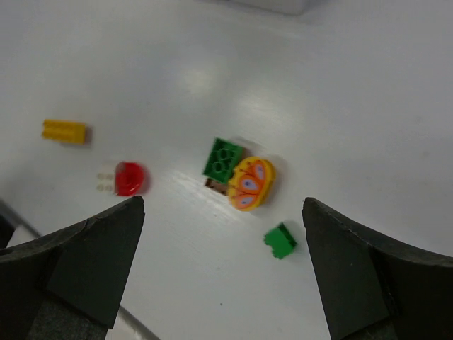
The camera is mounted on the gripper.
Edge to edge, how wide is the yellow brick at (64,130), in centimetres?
2.9 centimetres

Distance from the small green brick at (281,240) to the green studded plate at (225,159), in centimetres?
10.9 centimetres

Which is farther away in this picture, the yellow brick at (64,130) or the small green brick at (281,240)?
The yellow brick

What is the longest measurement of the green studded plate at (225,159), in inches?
1.9 inches

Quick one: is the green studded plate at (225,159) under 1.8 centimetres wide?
No

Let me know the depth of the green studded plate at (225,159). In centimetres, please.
32.2 centimetres

